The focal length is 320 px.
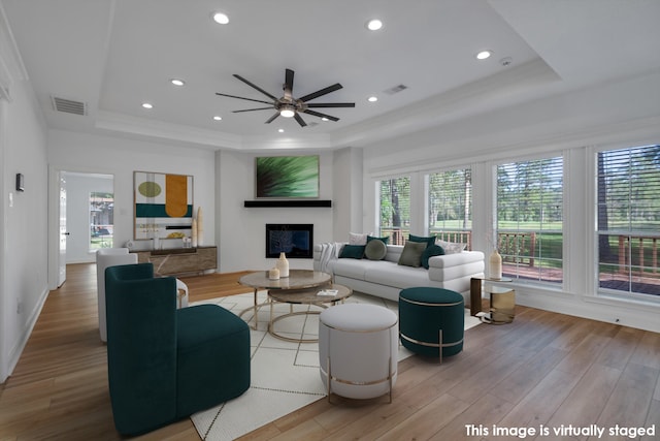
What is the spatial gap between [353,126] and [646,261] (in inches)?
181

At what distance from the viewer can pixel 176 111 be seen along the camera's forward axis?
17.3 ft

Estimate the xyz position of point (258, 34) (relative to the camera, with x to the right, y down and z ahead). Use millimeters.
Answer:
(-691, -1789, 3086)

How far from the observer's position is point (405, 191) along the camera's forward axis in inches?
237

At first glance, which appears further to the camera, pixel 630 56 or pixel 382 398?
pixel 630 56

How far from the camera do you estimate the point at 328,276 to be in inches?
152

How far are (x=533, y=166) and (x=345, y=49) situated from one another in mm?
2953

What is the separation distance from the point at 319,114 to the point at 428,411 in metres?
3.49

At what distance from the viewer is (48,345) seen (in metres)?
2.99

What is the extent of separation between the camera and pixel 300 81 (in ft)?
13.5

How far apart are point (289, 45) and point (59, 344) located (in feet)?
12.0

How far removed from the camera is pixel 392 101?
4.89 meters

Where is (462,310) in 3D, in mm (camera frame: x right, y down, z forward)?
(1135, 769, 2744)

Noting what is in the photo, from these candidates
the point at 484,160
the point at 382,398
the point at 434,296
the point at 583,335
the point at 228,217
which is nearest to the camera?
the point at 382,398

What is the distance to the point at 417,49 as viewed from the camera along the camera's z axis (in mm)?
3367

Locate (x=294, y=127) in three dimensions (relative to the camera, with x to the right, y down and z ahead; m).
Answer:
(-0.69, -1.80, 6.21)

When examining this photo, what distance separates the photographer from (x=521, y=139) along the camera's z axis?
4355 millimetres

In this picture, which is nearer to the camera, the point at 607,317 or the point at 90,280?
the point at 607,317

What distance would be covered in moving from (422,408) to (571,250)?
127 inches

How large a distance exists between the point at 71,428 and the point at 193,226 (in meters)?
5.07

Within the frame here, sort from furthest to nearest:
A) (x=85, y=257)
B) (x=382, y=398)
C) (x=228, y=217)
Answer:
(x=85, y=257) > (x=228, y=217) > (x=382, y=398)

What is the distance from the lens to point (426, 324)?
265cm

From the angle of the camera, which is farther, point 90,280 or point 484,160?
point 90,280
